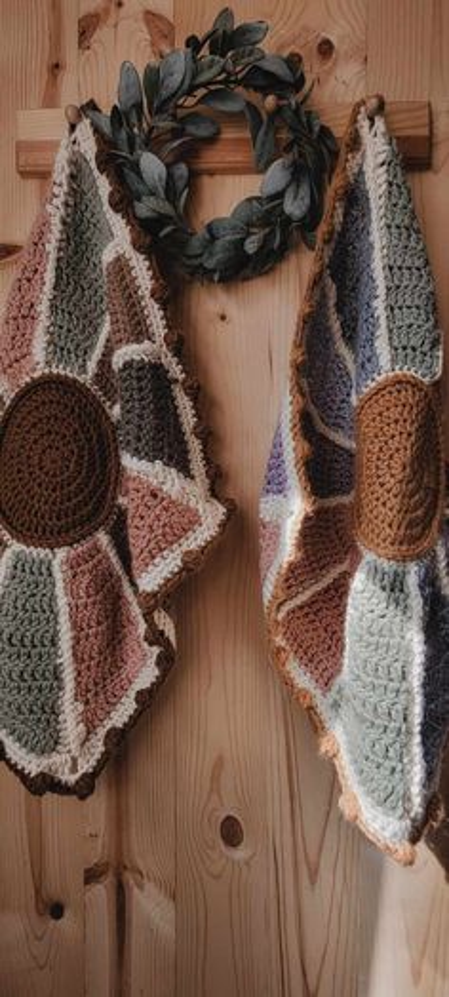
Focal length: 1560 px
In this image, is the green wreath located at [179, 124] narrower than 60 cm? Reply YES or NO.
YES
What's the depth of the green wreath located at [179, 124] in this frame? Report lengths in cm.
171.4 cm
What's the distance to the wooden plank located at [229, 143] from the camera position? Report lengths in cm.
172.8 cm
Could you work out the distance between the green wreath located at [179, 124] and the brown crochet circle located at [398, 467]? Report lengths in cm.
46.6 cm
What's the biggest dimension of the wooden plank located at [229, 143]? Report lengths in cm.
45.8 cm
